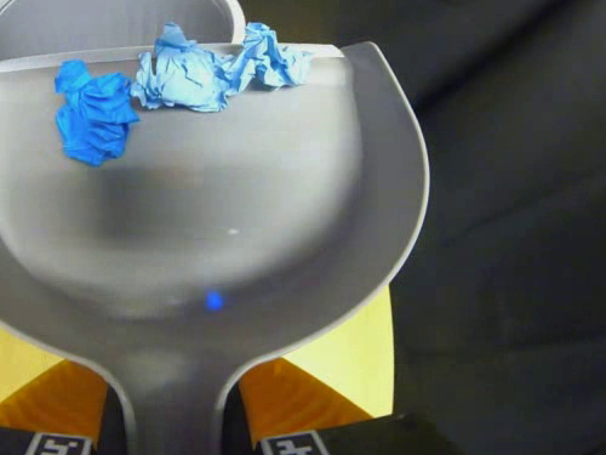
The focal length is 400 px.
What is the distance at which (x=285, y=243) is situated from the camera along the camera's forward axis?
0.525ft

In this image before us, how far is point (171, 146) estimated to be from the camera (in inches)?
5.95

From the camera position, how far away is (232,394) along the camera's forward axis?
10.4 cm

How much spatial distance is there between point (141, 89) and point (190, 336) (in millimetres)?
116

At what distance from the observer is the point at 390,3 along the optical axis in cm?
29.4

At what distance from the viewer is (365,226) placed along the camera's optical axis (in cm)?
15.6

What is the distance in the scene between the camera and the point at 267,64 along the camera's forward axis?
159mm

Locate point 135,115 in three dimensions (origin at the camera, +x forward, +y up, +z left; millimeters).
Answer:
(144, 53, 69)

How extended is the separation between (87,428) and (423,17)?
0.412 metres

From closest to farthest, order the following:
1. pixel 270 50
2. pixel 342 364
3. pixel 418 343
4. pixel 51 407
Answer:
pixel 51 407
pixel 270 50
pixel 342 364
pixel 418 343

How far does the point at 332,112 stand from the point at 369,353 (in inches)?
14.02

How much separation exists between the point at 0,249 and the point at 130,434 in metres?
0.097

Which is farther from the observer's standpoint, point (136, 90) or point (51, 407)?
point (136, 90)

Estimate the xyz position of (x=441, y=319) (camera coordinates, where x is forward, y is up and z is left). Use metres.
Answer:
(0.721, -0.208, -0.287)

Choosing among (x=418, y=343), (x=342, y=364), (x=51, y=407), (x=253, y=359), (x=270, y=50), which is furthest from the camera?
(x=418, y=343)

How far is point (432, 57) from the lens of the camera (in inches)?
15.77

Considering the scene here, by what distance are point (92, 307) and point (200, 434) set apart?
2.86 inches

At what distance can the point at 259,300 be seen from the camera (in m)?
0.150

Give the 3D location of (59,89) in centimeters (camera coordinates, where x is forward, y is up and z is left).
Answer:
(13.4, 6.8, 10.4)

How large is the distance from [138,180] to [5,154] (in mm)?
64

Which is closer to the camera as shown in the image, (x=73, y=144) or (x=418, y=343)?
(x=73, y=144)

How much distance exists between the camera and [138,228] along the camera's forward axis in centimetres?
14.4
